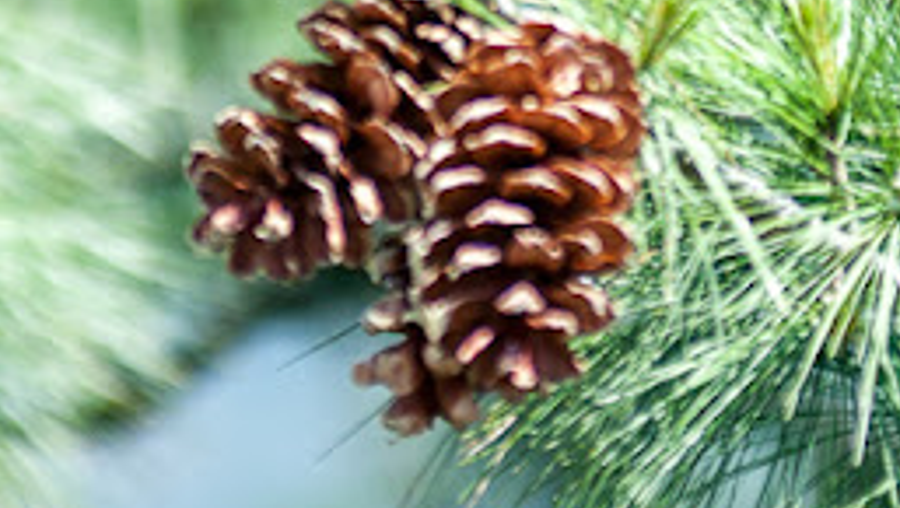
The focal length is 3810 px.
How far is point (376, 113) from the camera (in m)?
0.920
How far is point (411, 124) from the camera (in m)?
0.919
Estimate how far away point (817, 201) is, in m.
0.926
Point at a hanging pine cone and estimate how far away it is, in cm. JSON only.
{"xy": [509, 225], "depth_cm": 86.1}
